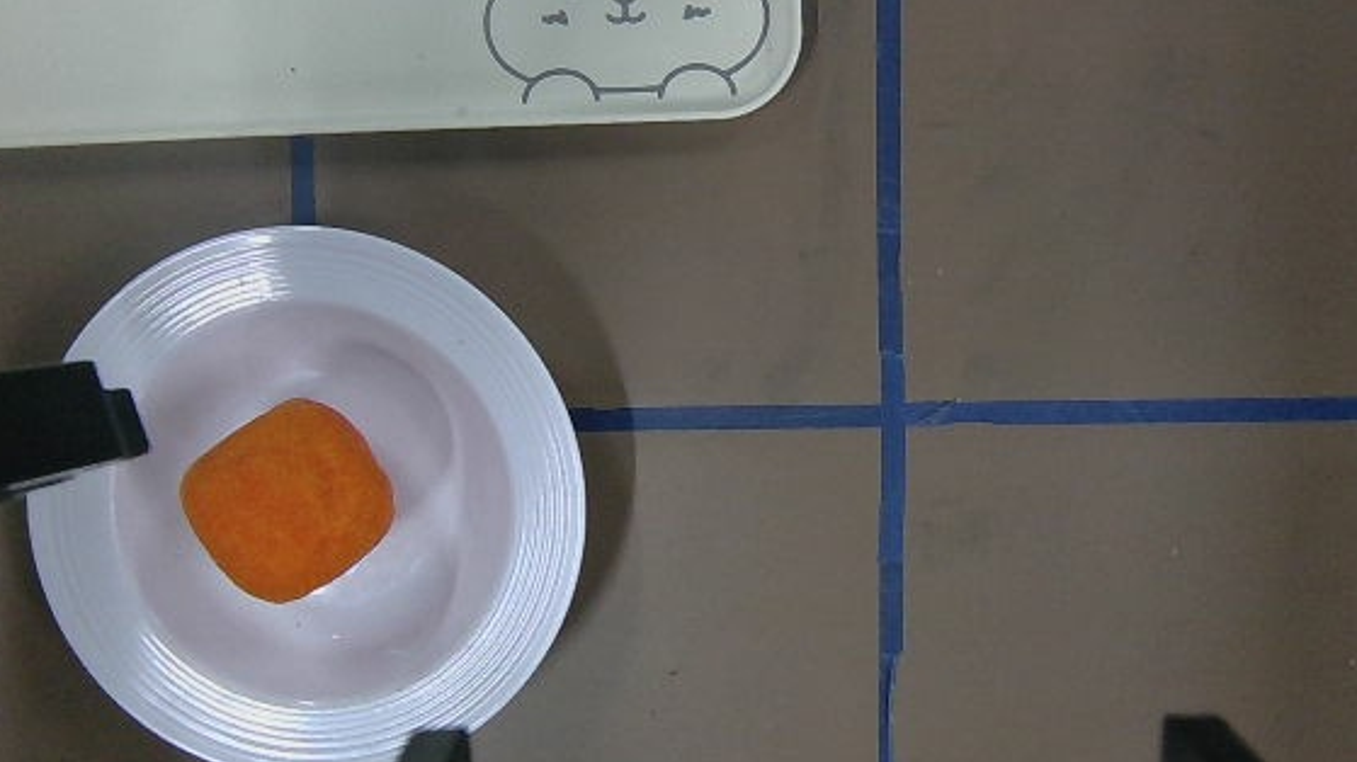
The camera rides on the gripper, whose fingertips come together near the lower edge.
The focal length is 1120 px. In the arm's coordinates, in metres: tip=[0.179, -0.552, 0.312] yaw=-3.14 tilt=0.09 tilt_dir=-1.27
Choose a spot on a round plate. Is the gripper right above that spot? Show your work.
Round plate: at (314, 690)
Spot straight below the gripper: (779, 475)
Error right in the picture ≈ -0.193 m
Error up in the picture ≈ -0.087 m
Picture right, in the arm's axes = (cos(yaw), sin(yaw)) = (cos(-3.14), sin(-3.14)) = (-1.000, -0.002)
Picture up, in the arm's axes = (-sin(yaw), cos(yaw)) = (0.002, -1.000)
Move = error right × picture right + error up × picture up = -0.193 × (-1.000, -0.002) + (-0.087) × (0.002, -1.000) = (0.193, 0.087) m
Target = tip + move = (0.179, -0.552) + (0.193, 0.087) = (0.372, -0.465) m
Length of the move = √(0.193² + 0.087²) = 0.212 m
Lined up (within 0.02 m)? 0.212 ≥ 0.02, so no
